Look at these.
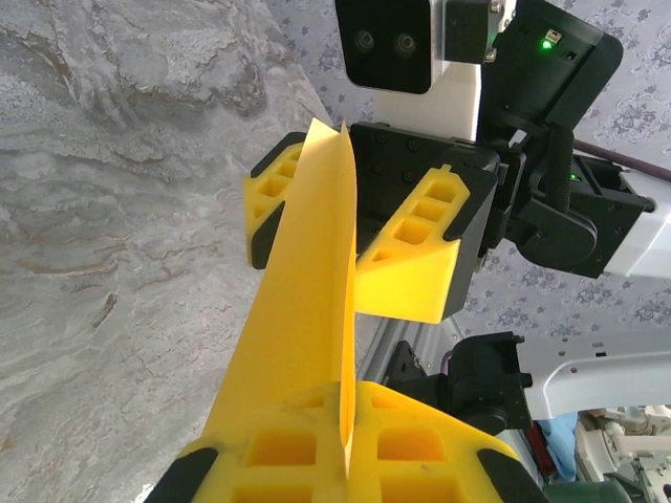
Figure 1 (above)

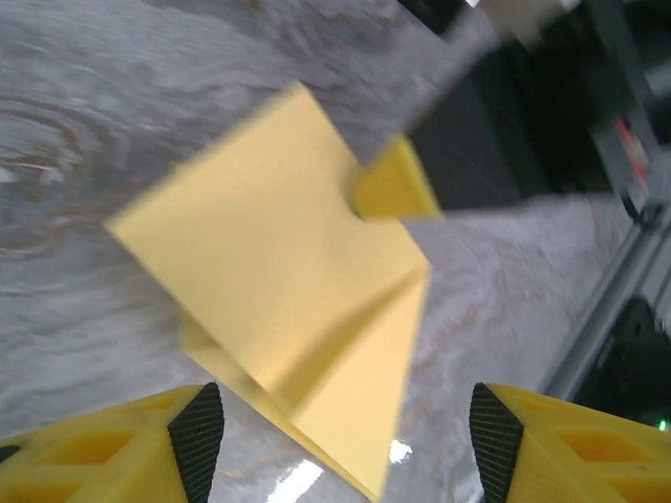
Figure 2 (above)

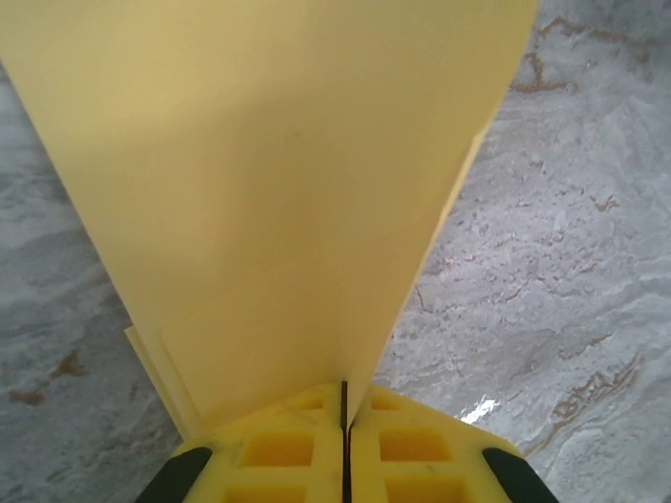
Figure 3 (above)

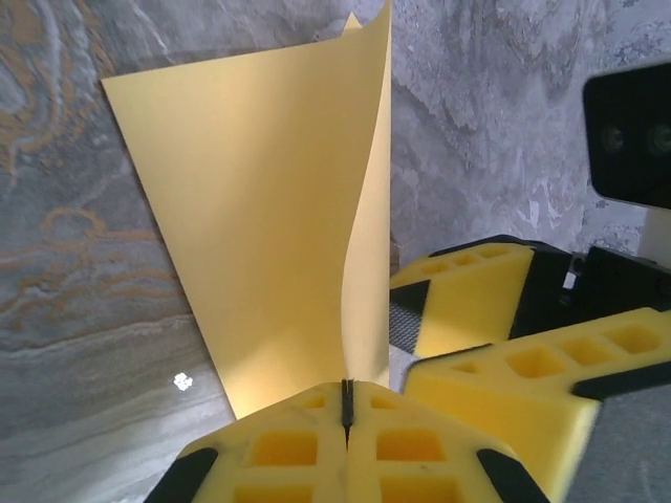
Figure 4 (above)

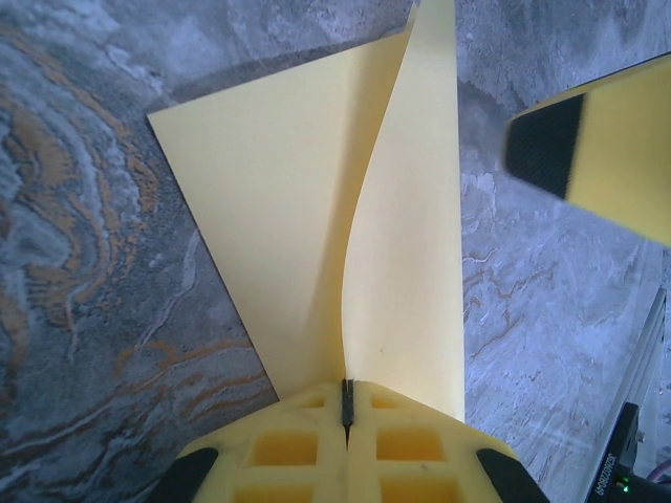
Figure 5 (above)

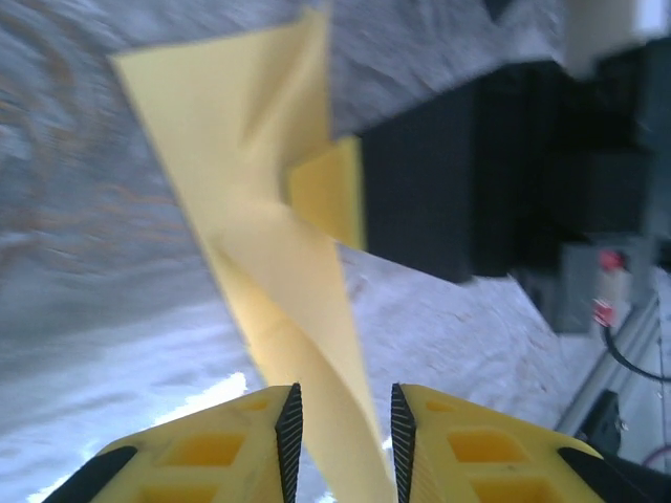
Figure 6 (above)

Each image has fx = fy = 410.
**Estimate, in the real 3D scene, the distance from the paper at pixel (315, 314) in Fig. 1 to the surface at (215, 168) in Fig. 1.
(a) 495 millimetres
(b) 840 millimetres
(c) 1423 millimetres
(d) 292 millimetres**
(d) 292 millimetres

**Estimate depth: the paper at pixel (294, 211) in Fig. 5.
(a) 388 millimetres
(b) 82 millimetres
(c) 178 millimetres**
(b) 82 millimetres

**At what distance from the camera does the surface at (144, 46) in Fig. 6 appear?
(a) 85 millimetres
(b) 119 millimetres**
(b) 119 millimetres

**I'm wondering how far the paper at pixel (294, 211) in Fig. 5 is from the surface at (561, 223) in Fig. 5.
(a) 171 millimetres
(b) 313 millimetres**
(a) 171 millimetres

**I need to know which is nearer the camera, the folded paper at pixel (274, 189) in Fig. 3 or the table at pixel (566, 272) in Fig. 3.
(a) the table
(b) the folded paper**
(b) the folded paper

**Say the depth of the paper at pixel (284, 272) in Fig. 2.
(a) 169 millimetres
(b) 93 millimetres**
(a) 169 millimetres

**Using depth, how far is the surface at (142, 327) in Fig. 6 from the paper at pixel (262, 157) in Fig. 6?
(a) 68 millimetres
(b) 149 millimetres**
(a) 68 millimetres

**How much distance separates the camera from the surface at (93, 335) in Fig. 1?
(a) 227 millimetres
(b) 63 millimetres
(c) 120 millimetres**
(a) 227 millimetres

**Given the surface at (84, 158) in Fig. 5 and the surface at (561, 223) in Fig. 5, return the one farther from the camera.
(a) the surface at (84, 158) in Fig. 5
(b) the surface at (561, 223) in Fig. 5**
(b) the surface at (561, 223) in Fig. 5

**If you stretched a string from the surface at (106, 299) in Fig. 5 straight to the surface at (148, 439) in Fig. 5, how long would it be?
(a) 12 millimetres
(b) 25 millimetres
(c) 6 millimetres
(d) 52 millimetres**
(b) 25 millimetres

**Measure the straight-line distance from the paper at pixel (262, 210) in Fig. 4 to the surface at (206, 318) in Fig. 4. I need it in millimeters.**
30 millimetres

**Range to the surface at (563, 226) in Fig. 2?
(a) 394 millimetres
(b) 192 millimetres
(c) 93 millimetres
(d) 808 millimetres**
(a) 394 millimetres

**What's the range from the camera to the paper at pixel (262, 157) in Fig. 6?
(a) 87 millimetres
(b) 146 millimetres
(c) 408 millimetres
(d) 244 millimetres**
(b) 146 millimetres

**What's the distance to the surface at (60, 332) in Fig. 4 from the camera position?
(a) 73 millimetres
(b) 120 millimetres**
(a) 73 millimetres

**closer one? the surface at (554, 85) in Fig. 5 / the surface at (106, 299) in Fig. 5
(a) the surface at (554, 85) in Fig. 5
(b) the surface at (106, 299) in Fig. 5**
(b) the surface at (106, 299) in Fig. 5

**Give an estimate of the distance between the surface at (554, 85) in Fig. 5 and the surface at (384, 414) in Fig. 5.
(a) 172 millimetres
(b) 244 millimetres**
(a) 172 millimetres

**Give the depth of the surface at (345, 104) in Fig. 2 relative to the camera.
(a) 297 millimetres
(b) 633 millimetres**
(a) 297 millimetres

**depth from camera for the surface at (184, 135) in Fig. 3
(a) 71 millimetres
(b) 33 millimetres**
(a) 71 millimetres

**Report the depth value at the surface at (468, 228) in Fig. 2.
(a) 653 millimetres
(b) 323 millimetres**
(b) 323 millimetres

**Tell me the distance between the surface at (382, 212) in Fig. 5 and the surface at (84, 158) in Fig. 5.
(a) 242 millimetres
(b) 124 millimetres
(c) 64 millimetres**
(c) 64 millimetres

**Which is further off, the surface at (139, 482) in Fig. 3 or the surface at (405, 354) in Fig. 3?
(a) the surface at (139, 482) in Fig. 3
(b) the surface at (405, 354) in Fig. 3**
(b) the surface at (405, 354) in Fig. 3

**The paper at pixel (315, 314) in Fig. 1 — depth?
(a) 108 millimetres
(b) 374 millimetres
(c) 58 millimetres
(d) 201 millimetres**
(a) 108 millimetres

